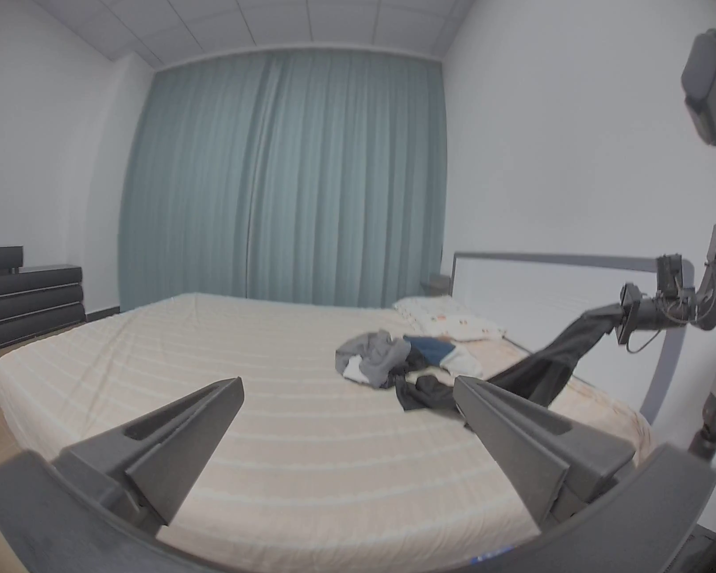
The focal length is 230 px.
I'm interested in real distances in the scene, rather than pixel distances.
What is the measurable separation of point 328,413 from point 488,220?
1351 mm

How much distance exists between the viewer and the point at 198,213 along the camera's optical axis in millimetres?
1758

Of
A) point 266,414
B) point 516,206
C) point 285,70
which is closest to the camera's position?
point 266,414

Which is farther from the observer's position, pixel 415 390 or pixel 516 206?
pixel 516 206

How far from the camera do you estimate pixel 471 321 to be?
3.672 ft

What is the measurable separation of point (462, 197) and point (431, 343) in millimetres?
1287

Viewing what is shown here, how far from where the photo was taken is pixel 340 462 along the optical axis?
1.269ft

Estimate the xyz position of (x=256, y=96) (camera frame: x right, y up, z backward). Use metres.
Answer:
(-0.953, 1.786, -1.625)

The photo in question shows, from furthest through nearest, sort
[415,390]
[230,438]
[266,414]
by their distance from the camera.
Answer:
[415,390], [266,414], [230,438]

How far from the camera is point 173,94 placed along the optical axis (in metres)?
1.52

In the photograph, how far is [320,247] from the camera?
6.198 ft

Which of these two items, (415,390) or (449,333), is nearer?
(415,390)

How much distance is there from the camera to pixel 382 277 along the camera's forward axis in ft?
6.47

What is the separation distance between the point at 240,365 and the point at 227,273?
1449mm

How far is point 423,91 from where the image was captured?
68.31 inches

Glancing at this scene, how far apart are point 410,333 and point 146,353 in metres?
1.15

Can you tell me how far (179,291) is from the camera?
6.062 ft

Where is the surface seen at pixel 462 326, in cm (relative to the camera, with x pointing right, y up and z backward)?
(51.8, -20.4, -108.7)

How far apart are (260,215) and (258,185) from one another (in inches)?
10.47

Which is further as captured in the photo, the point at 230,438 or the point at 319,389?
the point at 319,389

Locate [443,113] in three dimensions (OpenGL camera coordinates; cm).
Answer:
(83.9, 163.1, -177.8)

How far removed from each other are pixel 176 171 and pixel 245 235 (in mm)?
1048

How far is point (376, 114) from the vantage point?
1.75 metres
